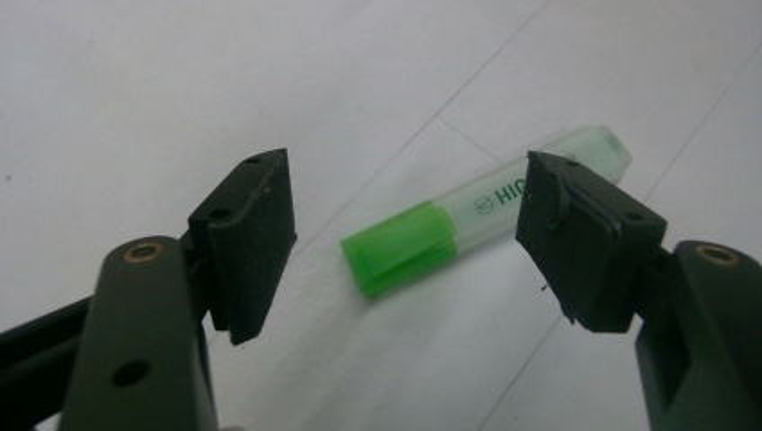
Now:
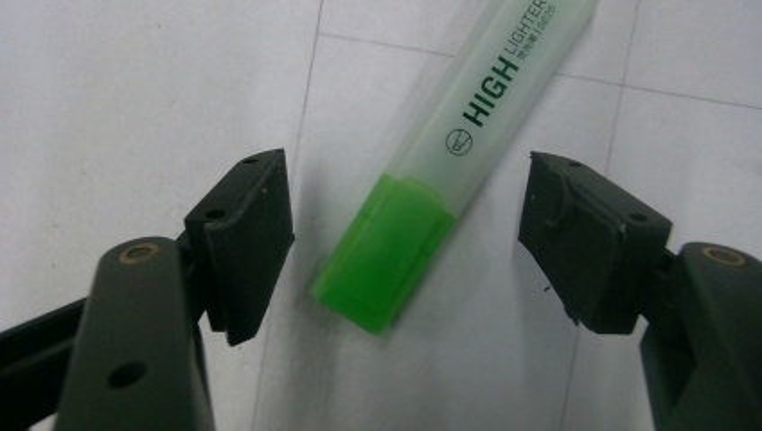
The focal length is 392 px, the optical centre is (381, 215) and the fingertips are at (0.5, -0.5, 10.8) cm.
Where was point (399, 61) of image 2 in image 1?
[473, 154]
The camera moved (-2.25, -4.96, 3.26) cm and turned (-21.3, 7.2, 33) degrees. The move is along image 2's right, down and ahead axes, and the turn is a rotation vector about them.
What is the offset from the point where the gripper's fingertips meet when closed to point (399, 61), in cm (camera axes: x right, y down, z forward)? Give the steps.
In image 1: (473, 154)
Lens distortion: small
With the camera's turn undone = (473, 154) rotated by (21.3, -7.2, -33) degrees = (335, -36)
Parallax in y = -36 - 61 = -97 px
Pixels from centre = -36 - 215 = -251 px
Depth = (focal length * move down - pixels from centre * move ahead) / parallax = (392 * (-4.96) - (-251) * 3.26) / (-97) = (-1944.32 - (-818.26)) / (-97) = -1126.06 / (-97) = 11.6 cm
Right of the camera = (x - centre x) * depth / focal length = (399 - 381) * 11.6 / 392 = 0.5 cm
Down from the camera = (y - centre y) * depth / focal length = (61 - 215) * 11.6 / 392 = -4.6 cm
From the fingertips = (right, down, depth) - fingertips = (0.5, -4.6, 11.6) - (0.5, -0.5, 10.8) = (0.0, -4.1, 0.8) cm
Between the fingers? no
